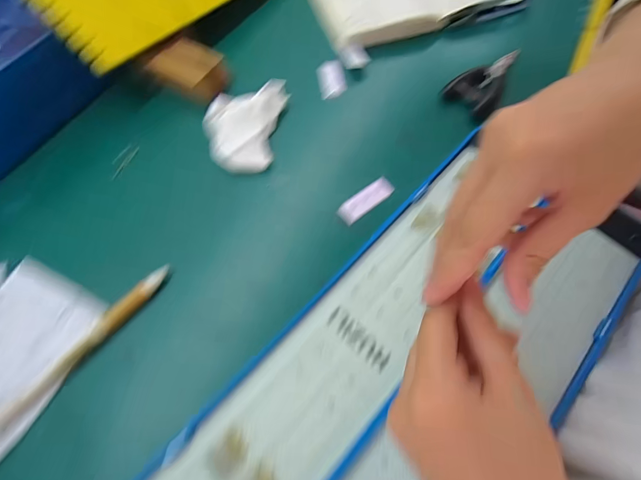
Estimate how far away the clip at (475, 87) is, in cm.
37.4
